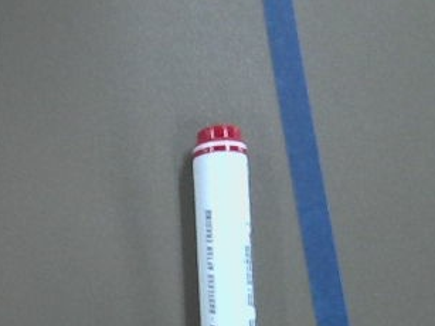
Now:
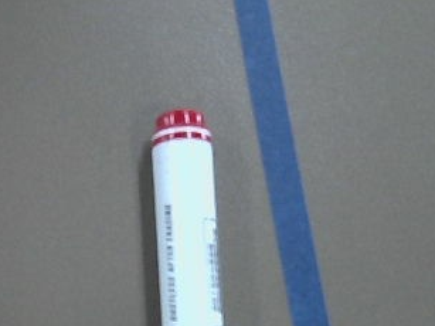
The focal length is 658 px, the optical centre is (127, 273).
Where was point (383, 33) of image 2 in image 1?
[399, 57]
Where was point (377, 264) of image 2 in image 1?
[391, 266]
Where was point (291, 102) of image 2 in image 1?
[316, 119]
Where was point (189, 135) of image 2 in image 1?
[227, 148]
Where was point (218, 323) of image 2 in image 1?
[252, 316]
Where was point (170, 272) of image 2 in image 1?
[210, 270]
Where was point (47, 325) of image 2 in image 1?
[96, 315]
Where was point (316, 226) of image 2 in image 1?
[337, 230]
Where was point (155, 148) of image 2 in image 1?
[196, 159]
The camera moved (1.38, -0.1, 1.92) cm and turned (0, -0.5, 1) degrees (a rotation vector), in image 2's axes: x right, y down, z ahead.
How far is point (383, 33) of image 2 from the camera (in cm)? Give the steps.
Same point in image 1: (399, 57)
Lens distortion: small
Without the rotation = (399, 57) rotated by (0, 0.5, -1) degrees = (402, 51)
Parallax in x = 402 - 383 = 19 px
Pixels from centre = 402 - 127 = 275 px
Depth = (focal length * move right - pixels from centre * move ahead) / parallax = (658 * 1.38 - 275 * 1.92) / 19 = (908.04 - 528) / 19 = 380.04 / 19 = 20.0 cm
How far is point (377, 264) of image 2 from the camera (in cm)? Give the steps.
Same point in image 1: (391, 266)
Lens distortion: small
Without the rotation = (391, 266) rotated by (0, 0.5, -1) degrees = (398, 261)
Parallax in x = 398 - 377 = 21 px
Pixels from centre = 398 - 127 = 271 px
Depth = (focal length * move right - pixels from centre * move ahead) / parallax = (658 * 1.38 - 271 * 1.92) / 21 = (908.04 - 520.32) / 21 = 387.72 / 21 = 18.5 cm
